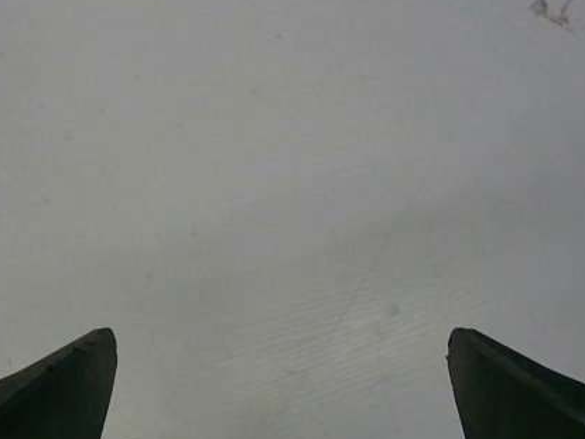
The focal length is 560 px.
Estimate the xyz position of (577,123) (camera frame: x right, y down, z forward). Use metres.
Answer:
(0.155, -0.052, 0.306)

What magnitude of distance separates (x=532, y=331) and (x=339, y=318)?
0.311ft

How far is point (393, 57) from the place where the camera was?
0.33 metres

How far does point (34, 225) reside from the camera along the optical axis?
12.43 inches

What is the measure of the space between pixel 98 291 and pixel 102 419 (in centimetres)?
17.0

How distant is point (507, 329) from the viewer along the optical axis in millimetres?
272

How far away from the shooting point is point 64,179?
324mm

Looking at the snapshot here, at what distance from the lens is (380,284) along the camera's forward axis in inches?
11.24

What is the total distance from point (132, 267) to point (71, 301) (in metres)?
0.04

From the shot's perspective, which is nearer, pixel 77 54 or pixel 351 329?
pixel 351 329

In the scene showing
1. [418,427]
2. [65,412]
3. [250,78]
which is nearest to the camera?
[65,412]

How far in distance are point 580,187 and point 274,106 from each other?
0.17 meters

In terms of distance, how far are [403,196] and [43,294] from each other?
0.667 feet

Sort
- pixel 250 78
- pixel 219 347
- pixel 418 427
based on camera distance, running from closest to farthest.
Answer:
pixel 418 427 → pixel 219 347 → pixel 250 78

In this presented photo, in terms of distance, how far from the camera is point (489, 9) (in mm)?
338

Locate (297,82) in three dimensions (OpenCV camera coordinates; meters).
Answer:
(0.003, -0.079, 0.332)

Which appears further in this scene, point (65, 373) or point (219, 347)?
point (219, 347)

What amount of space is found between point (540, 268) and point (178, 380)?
0.19 m

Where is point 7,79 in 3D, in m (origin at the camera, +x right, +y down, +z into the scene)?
(-0.179, -0.087, 0.352)

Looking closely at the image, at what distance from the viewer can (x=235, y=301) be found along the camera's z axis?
11.40 inches

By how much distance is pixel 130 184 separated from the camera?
0.32 m

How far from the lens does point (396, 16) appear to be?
1.123 ft

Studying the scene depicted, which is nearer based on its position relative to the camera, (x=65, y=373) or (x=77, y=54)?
(x=65, y=373)
